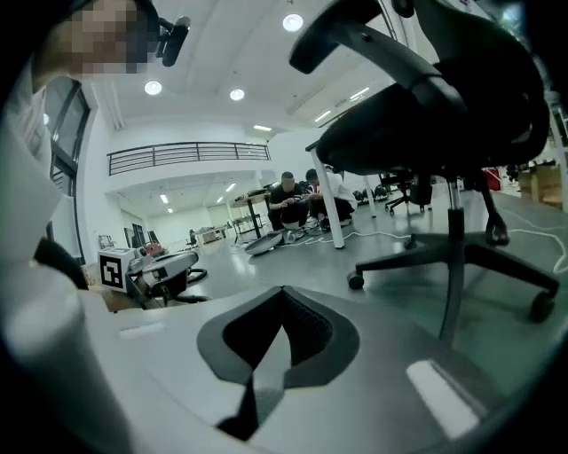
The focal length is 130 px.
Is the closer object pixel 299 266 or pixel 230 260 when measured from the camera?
pixel 299 266

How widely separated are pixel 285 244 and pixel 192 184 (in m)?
4.832

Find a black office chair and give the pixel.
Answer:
[444,114]

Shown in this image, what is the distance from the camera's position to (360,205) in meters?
3.124

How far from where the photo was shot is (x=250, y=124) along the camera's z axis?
5.208m

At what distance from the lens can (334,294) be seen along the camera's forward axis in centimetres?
47.0

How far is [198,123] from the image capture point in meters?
4.012

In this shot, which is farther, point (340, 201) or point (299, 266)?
point (340, 201)

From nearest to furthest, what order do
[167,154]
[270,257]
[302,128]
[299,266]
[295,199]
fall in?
[299,266] → [270,257] → [295,199] → [167,154] → [302,128]

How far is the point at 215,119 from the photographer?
4.228 m

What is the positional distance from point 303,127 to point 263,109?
278.0cm

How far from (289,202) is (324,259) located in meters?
1.051

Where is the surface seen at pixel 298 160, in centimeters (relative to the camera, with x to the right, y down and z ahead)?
(49.3, -217.8, 446.7)

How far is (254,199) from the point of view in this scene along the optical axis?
2.354 meters

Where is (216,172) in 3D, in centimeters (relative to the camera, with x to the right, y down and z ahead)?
(-232.2, -170.6, 411.2)

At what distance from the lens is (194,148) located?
3.779 metres

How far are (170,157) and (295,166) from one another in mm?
4257

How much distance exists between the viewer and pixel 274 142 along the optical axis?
5.101 m
